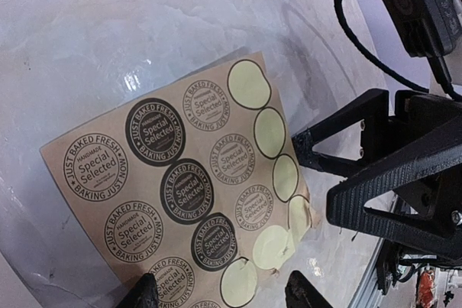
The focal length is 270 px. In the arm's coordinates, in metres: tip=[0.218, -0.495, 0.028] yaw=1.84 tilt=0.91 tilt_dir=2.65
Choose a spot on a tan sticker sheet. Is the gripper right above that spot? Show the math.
Tan sticker sheet: at (179, 189)
Where the gripper would land: (191, 273)
Gap right in the picture: about -0.006 m
Gap up in the picture: about 0.037 m
Picture right, in the arm's axes = (cos(yaw), sin(yaw)) = (cos(1.84), sin(1.84)) = (-0.266, 0.964)
Picture up, in the arm's axes = (-sin(yaw), cos(yaw)) = (-0.964, -0.266)
Move = gap right * picture right + gap up * picture up = -0.006 * (-0.266, 0.964) + 0.037 * (-0.964, -0.266) = (-0.034, -0.016) m
New position = tip + move = (0.218, -0.495) + (-0.034, -0.016) = (0.184, -0.511) m
Length of the move = sqrt((-0.034)^2 + (-0.016)^2) = 0.038 m
Lined up (within 0.02 m)? 0.038 >= 0.02, so no
